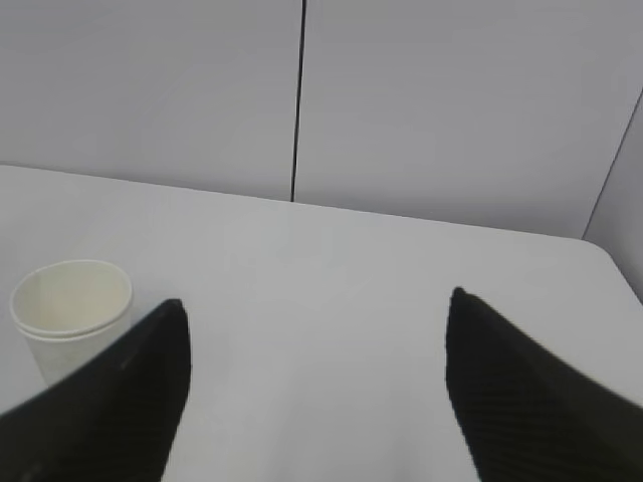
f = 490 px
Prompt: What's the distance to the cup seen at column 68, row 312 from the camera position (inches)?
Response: Approximately 13.9in.

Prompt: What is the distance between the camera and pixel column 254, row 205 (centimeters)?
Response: The depth is 60.3cm.

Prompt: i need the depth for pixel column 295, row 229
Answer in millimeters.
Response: Approximately 565mm.

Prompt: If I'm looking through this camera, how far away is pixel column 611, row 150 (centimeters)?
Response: About 59.1cm.

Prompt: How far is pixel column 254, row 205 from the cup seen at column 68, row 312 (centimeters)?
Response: My estimate is 28.0cm.

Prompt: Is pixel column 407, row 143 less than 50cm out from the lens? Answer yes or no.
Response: no

